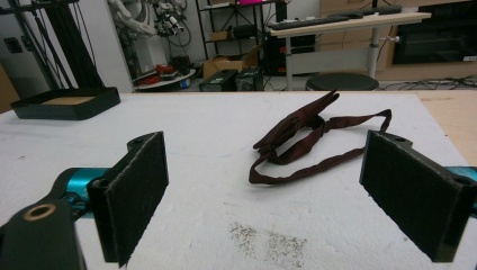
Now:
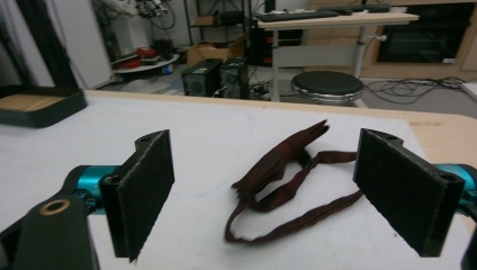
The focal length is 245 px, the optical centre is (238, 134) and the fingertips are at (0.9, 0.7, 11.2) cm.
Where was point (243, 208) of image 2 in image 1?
[265, 157]
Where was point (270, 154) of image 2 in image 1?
[287, 119]
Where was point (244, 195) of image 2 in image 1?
[265, 147]
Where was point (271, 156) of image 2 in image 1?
[288, 120]
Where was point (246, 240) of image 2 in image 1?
[270, 177]
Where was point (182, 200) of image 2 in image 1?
[211, 160]
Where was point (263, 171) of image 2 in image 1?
[282, 130]
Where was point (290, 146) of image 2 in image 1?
[304, 112]
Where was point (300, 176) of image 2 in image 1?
[315, 134]
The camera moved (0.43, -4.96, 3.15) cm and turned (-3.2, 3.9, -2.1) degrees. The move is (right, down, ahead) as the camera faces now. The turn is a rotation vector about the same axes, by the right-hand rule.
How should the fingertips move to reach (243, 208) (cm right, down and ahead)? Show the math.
In image 1: (265, 157)
Lens distortion: small
Without the rotation = (265, 157) rotated by (3.2, -3.9, 2.1) degrees = (248, 144)
Parallax in y = 144 - 208 = -64 px
Pixels from centre = 144 - 134 = 10 px
Depth = (focal length * move down - pixels from centre * move ahead) / parallax = (245 * (-4.96) - 10 * 3.15) / (-64) = (-1215.2 - 31.5) / (-64) = -1246.7 / (-64) = 19.5 cm
Right of the camera = (x - centre x) * depth / focal length = (243 - 238) * 19.5 / 245 = 0.4 cm
Down from the camera = (y - centre y) * depth / focal length = (208 - 134) * 19.5 / 245 = 5.9 cm
From the fingertips = (right, down, depth) - fingertips = (0.4, 5.9, 19.5) - (0.9, 0.7, 11.2) = (-0.5, 5.2, 8.3) cm
Is that point where the fingertips would close? no
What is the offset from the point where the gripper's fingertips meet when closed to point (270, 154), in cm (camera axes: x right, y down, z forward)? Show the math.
In image 1: (287, 119)
Lens distortion: small
Without the rotation = (287, 119) rotated by (3.2, -3.9, 2.1) degrees = (271, 107)
Parallax in y = 107 - 154 = -47 px
Pixels from centre = 107 - 134 = -27 px
Depth = (focal length * move down - pixels from centre * move ahead) / parallax = (245 * (-4.96) - (-27) * 3.15) / (-47) = (-1215.2 - (-85.05)) / (-47) = -1130.15 / (-47) = 24.0 cm
Right of the camera = (x - centre x) * depth / focal length = (270 - 238) * 24.0 / 245 = 3.1 cm
Down from the camera = (y - centre y) * depth / focal length = (154 - 134) * 24.0 / 245 = 2.0 cm
From the fingertips = (right, down, depth) - fingertips = (3.1, 2.0, 24.0) - (0.9, 0.7, 11.2) = (2.2, 1.3, 12.8) cm
Is that point where the fingertips would close? no
